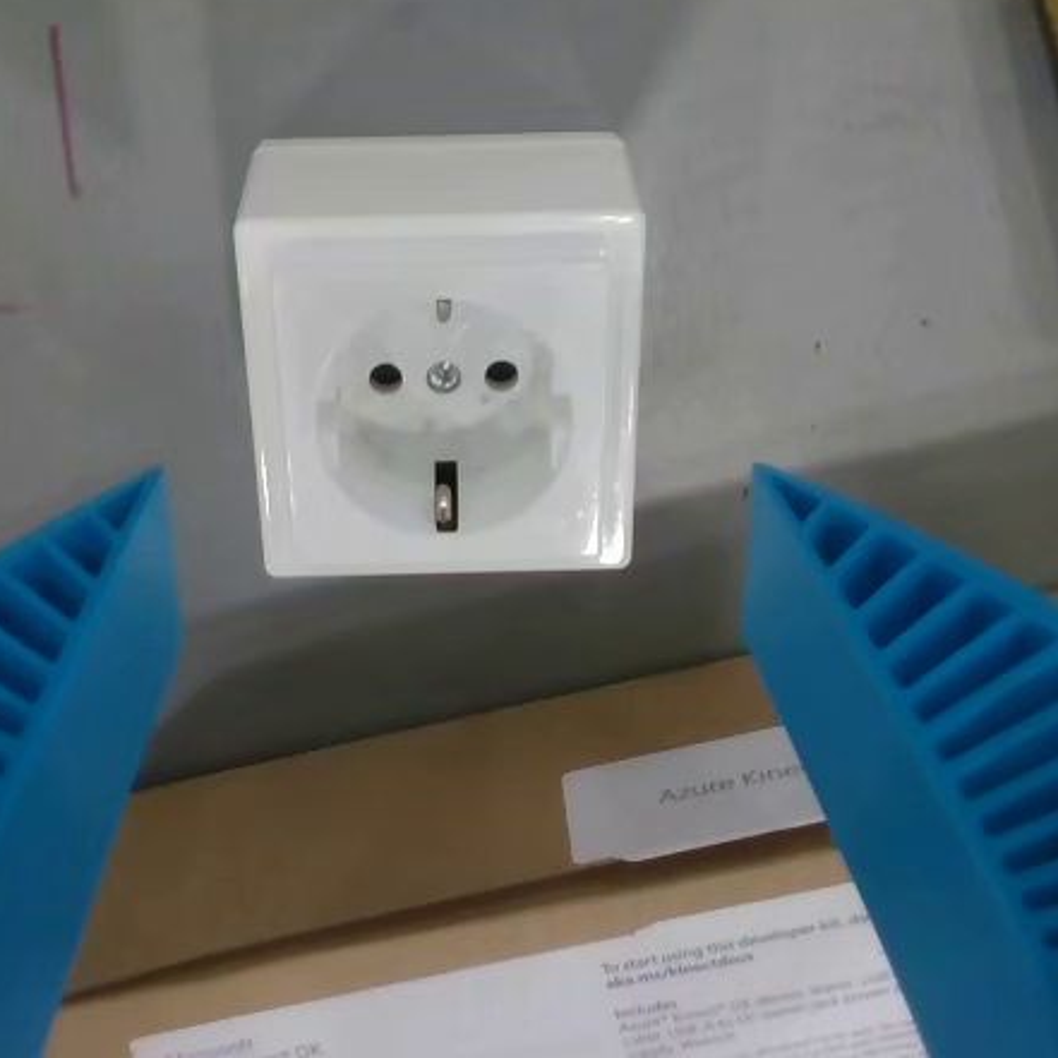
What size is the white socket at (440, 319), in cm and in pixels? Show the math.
True size ≈ 7.4 cm
Edge pixels: (436, 137), (446, 569)
Size in pixels = sqrt((446 - 436)^2 + (569 - 137)^2) = 432 px
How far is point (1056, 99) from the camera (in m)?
0.253
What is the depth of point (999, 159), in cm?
25.8
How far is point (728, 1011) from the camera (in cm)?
26.7
